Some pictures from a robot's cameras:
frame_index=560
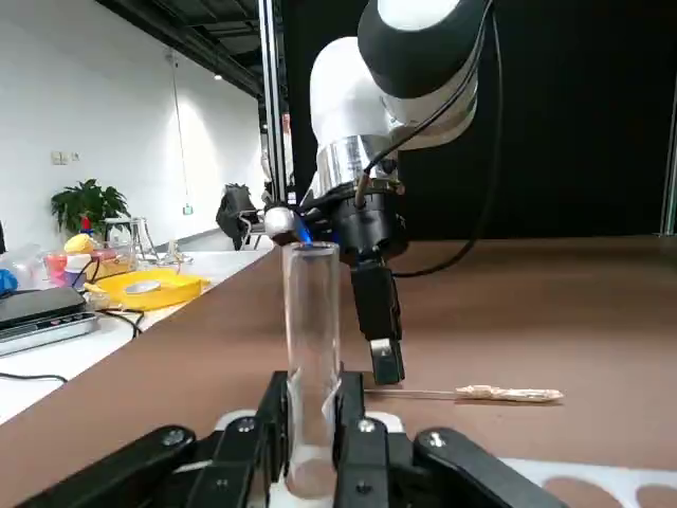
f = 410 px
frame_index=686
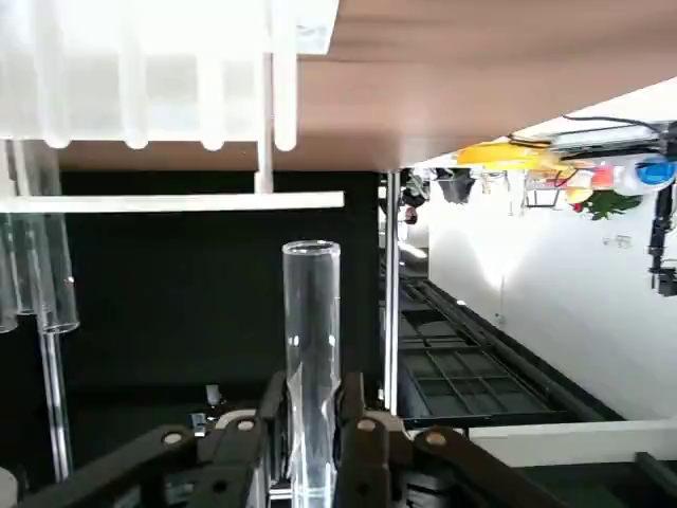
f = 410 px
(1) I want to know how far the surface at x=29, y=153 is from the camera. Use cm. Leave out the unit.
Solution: 17.8
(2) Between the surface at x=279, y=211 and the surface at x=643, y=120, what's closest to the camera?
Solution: surface at x=643, y=120
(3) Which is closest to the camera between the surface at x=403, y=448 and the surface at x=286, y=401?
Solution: surface at x=403, y=448
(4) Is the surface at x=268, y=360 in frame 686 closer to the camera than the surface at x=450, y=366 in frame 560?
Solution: No.
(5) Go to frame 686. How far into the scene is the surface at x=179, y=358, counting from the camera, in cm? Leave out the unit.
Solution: 141.8
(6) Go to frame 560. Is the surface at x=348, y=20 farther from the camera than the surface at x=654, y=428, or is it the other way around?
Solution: surface at x=348, y=20
